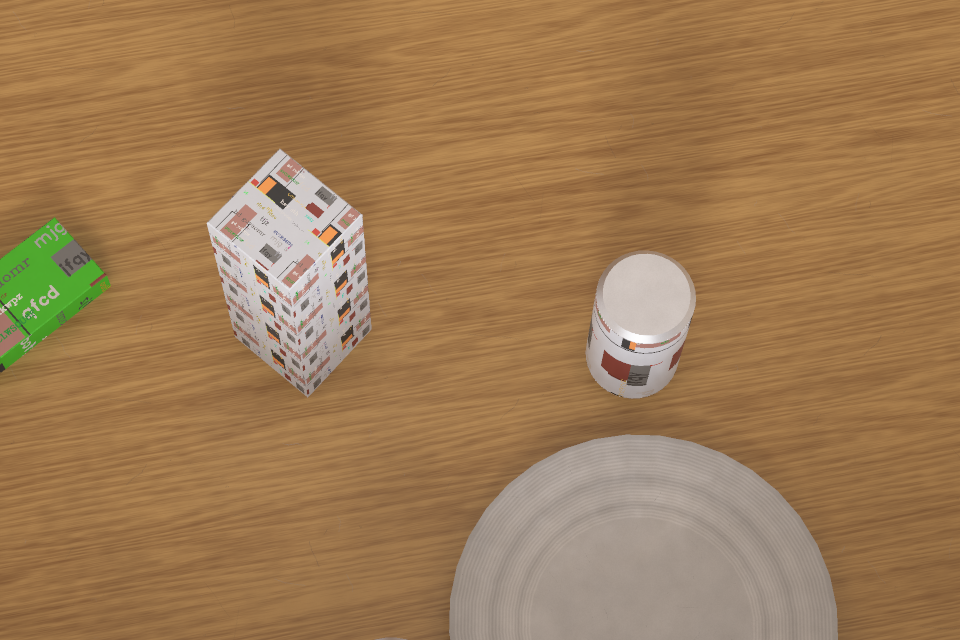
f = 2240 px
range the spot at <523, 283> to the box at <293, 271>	0.9 feet.
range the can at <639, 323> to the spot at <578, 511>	0.5 feet.
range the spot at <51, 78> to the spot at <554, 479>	1.6 feet.
